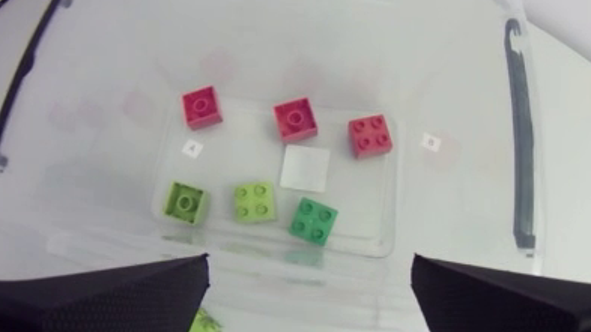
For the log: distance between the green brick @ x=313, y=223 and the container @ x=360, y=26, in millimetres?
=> approx. 157 mm
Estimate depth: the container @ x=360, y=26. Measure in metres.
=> approx. 0.226 m
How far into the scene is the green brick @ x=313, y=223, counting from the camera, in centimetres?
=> approx. 27.7 cm
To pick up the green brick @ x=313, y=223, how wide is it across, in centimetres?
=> approx. 3.1 cm
